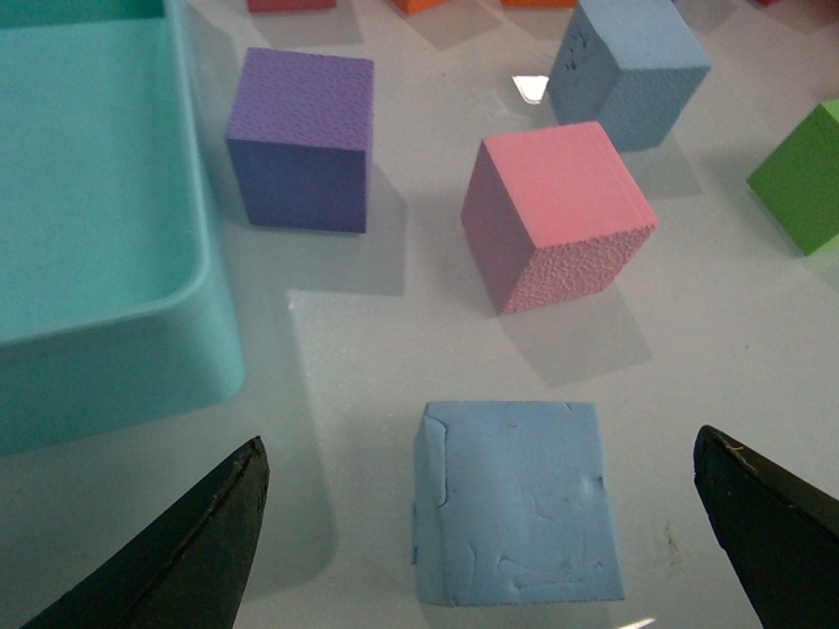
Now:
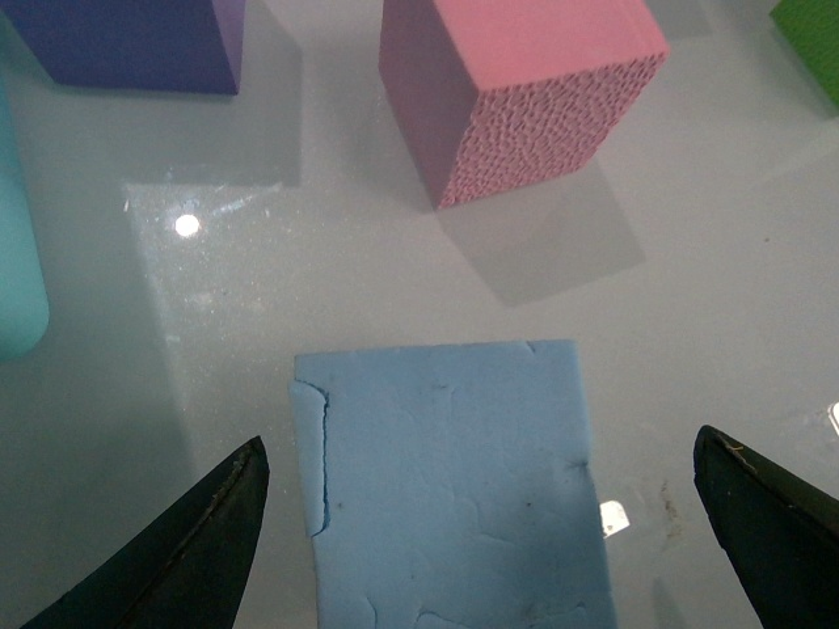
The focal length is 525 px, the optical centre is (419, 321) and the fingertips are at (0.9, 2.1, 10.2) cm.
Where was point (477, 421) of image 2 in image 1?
[534, 448]
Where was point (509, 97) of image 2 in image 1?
[554, 251]
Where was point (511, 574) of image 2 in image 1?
[555, 540]
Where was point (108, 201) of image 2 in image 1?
[278, 303]
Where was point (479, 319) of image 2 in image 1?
[529, 394]
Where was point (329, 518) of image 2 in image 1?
[448, 497]
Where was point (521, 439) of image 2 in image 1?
[561, 461]
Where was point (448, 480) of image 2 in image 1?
[518, 481]
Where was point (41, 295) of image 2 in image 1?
[240, 360]
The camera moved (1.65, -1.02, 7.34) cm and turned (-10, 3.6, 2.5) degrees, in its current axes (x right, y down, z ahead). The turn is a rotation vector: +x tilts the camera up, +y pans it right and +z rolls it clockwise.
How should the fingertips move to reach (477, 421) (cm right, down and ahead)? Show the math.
In image 1: (534, 448)
Lens distortion: small
With the camera's turn undone = (534, 448) rotated by (10, -3.6, -2.5) degrees = (501, 349)
Disparity in y = 349 - 421 = -72 px
Pixels from centre = 349 - 321 = 28 px
Depth = (focal length * move down - pixels from centre * move ahead) / disparity = (525 * (-1.02) - 28 * 7.34) / (-72) = (-535.5 - 205.52) / (-72) = -741.02 / (-72) = 10.3 cm
Right of the camera = (x - centre x) * depth / focal length = (477 - 419) * 10.3 / 525 = 1.1 cm
Down from the camera = (y - centre y) * depth / focal length = (421 - 321) * 10.3 / 525 = 2.0 cm
From the fingertips = (right, down, depth) - fingertips = (1.1, 2.0, 10.3) - (0.9, 2.1, 10.2) = (0.2, -0.1, 0.1) cm
Between the fingers? yes
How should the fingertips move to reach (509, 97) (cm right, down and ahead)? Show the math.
In image 1: (554, 251)
Lens distortion: small
With the camera's turn undone = (554, 251) rotated by (10, -3.6, -2.5) degrees = (519, 151)
Disparity in y = 151 - 97 = 54 px
Pixels from centre = 151 - 321 = -170 px
Depth = (focal length * move down - pixels from centre * move ahead) / disparity = (525 * (-1.02) - (-170) * 7.34) / 54 = (-535.5 - (-1247.8)) / 54 = 712.3 / 54 = 13.2 cm
Right of the camera = (x - centre x) * depth / focal length = (509 - 419) * 13.2 / 525 = 2.3 cm
Down from the camera = (y - centre y) * depth / focal length = (97 - 321) * 13.2 / 525 = -5.6 cm
From the fingertips = (right, down, depth) - fingertips = (2.3, -5.6, 13.2) - (0.9, 2.1, 10.2) = (1.4, -7.7, 3.0) cm
Between the fingers? no
